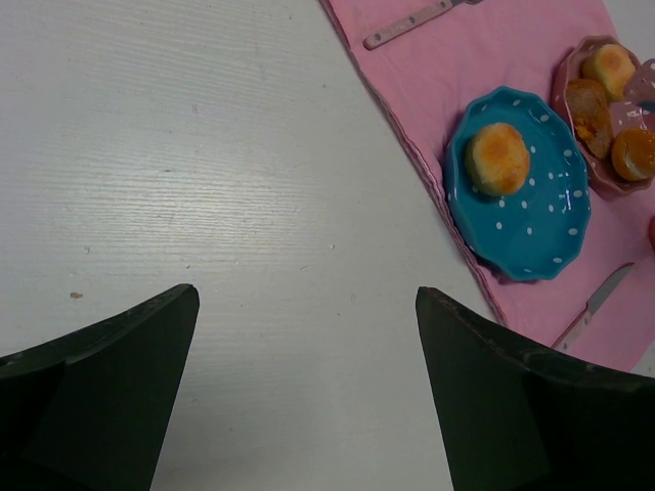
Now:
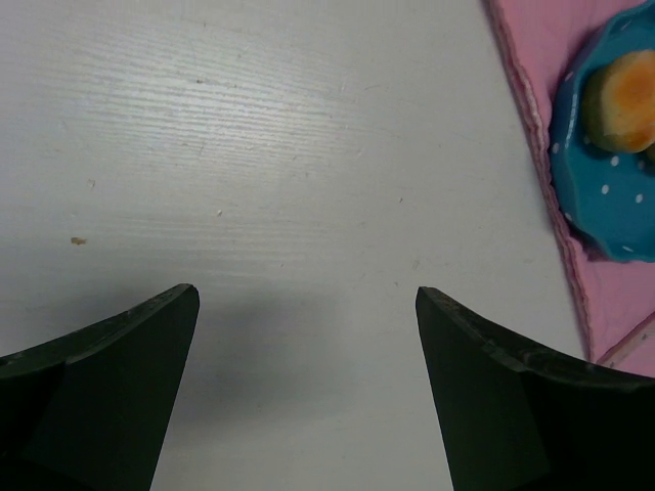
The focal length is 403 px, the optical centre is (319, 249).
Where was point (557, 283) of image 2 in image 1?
[478, 305]
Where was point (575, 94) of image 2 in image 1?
[454, 157]
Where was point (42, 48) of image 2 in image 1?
[53, 157]
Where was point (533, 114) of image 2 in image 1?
[427, 173]
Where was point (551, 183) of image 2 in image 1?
[454, 224]
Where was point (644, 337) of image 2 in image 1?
[564, 346]
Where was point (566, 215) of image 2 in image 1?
[470, 247]
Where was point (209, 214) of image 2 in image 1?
[179, 267]
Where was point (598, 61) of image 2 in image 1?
[467, 133]
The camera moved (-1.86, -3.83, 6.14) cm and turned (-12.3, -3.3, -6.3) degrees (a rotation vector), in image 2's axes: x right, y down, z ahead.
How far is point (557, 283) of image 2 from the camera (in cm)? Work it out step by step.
Match in image 1: (478, 305)
Lens distortion: small
Corrected for the turn = (478, 305) rotated by (12.3, 3.3, 6.3) degrees = (501, 237)
Shift in x = 501 - 557 = -56 px
Pixels from centre = 501 - 319 = 182 px
Depth = (focal length * move right - pixels from centre * move ahead) / shift = (403 * (-1.86) - 182 * 6.14) / (-56) = (-749.58 - 1117.48) / (-56) = -1867.06 / (-56) = 33.3 cm
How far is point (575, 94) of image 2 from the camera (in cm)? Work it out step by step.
Match in image 1: (454, 157)
Lens distortion: small
Corrected for the turn = (454, 157) rotated by (12.3, 3.3, 6.3) degrees = (507, 75)
Shift in x = 507 - 575 = -68 px
Pixels from centre = 507 - 319 = 188 px
Depth = (focal length * move right - pixels from centre * move ahead) / shift = (403 * (-1.86) - 188 * 6.14) / (-68) = (-749.58 - 1154.32) / (-68) = -1903.9 / (-68) = 28.0 cm
